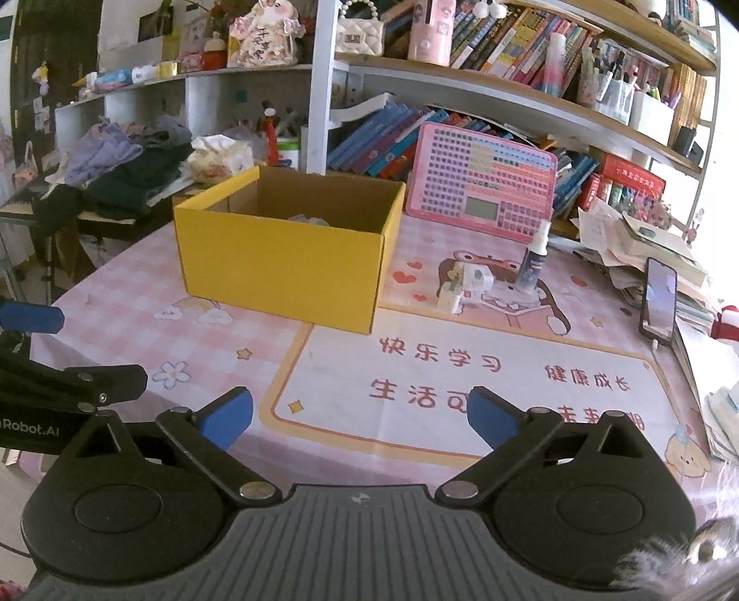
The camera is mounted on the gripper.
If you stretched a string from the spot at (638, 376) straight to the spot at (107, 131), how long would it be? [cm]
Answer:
114.1 centimeters
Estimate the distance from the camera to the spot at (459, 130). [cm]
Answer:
65.1 centimeters
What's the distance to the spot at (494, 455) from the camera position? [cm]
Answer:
6.6 centimeters
